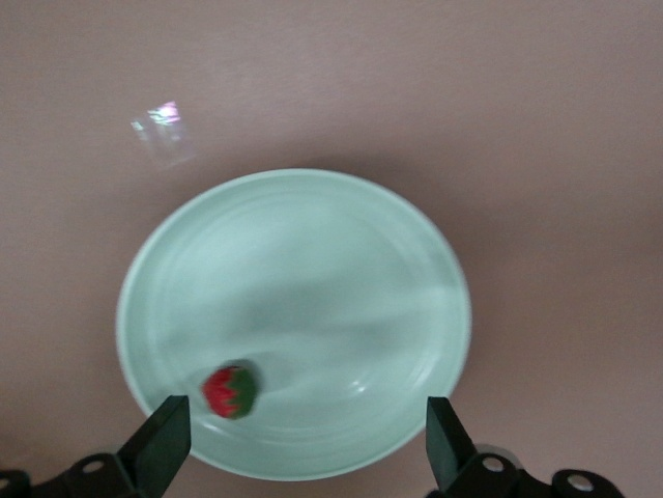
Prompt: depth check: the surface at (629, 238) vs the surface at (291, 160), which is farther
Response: The more distant is the surface at (629, 238).

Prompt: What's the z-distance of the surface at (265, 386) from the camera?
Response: It's 25.5 centimeters away.

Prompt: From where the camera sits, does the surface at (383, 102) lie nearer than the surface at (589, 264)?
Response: yes

